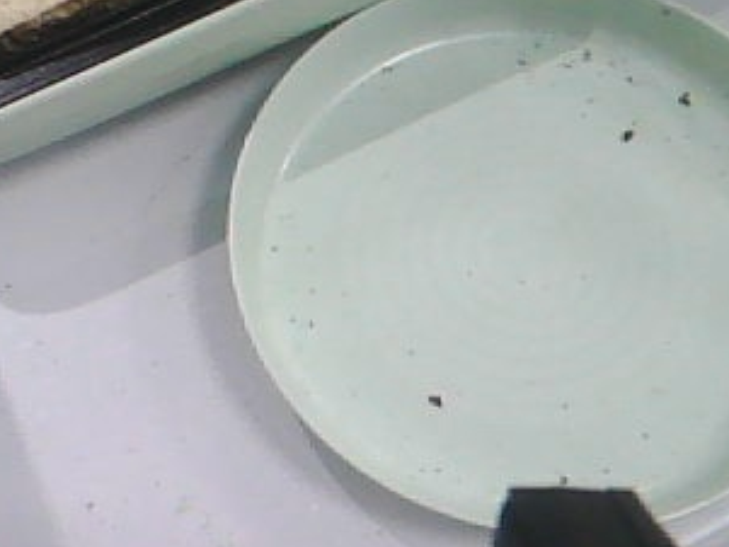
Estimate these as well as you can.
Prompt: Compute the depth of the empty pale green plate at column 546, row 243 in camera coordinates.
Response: Looks like 15.1 inches.

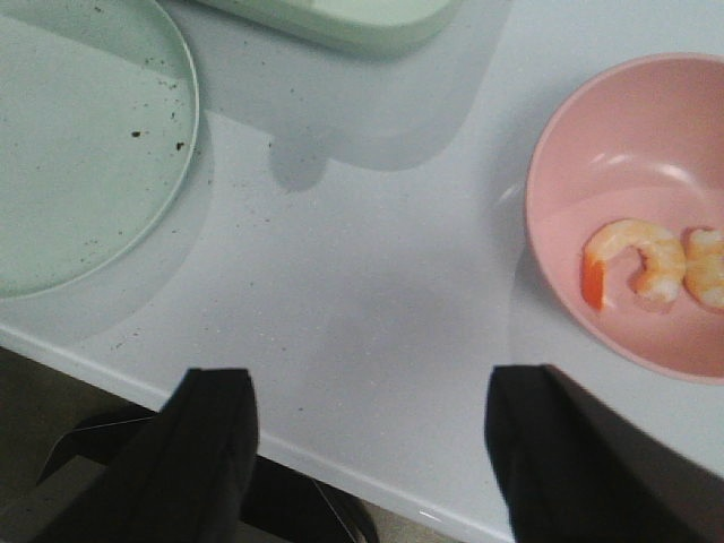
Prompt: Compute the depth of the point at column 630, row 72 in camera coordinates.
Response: Looks like 9.3 inches.

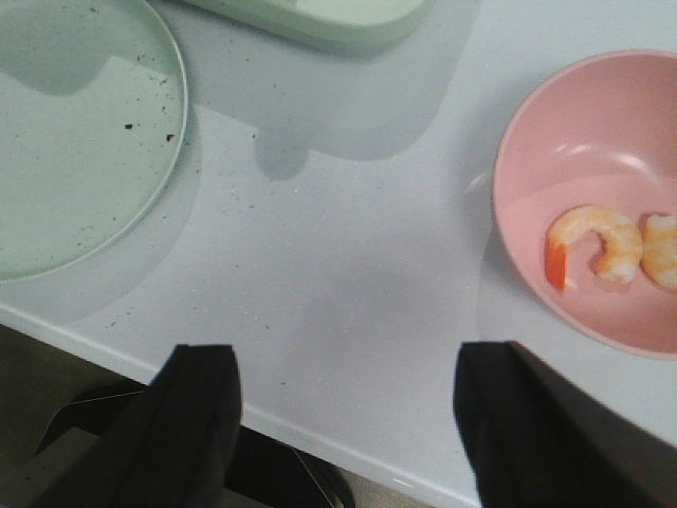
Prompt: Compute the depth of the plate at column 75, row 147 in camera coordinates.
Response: Looks like 11.6 inches.

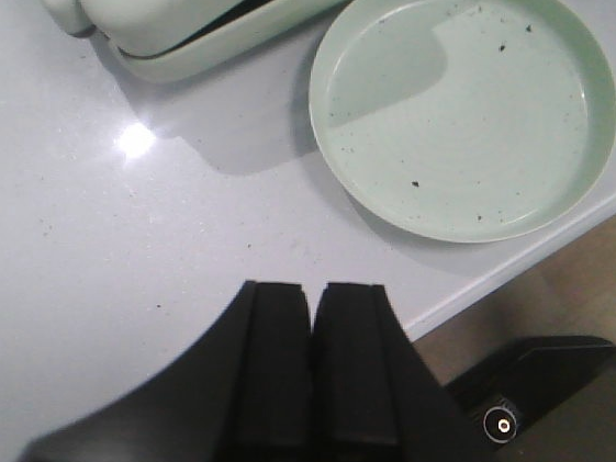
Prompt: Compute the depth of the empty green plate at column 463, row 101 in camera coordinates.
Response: Looks like 13.3 inches.

